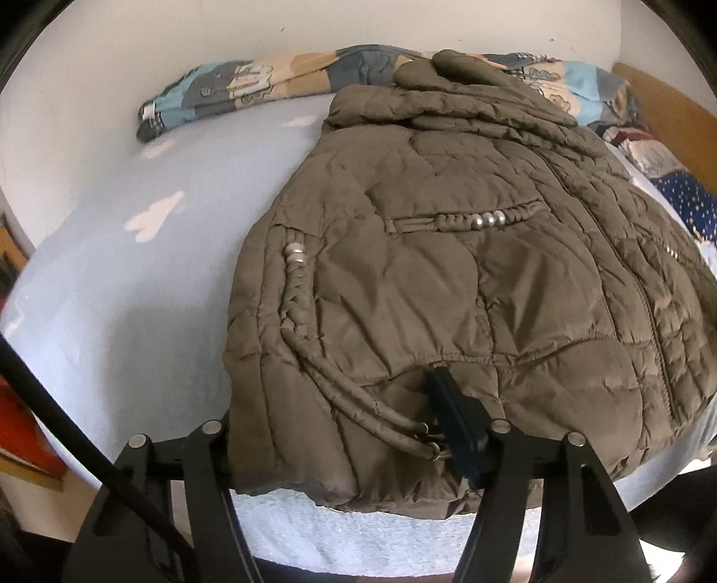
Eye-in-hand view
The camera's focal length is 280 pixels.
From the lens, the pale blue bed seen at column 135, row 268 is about twenty-one centimetres away.
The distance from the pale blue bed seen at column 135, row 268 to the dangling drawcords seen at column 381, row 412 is twenty-six centimetres.
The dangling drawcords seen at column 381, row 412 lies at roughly ten centimetres from the camera.
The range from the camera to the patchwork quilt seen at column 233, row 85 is fifty-four centimetres.
